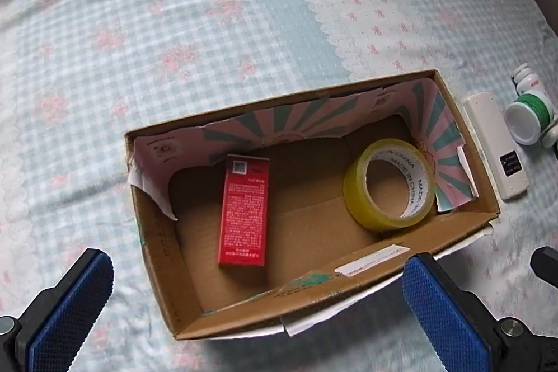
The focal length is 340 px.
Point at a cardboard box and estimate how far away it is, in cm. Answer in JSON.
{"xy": [322, 256], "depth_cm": 32.7}
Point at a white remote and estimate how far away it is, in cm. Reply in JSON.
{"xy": [500, 150], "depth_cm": 36.5}
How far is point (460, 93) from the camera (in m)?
0.399
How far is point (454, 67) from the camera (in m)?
0.410
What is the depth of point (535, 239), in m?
0.337
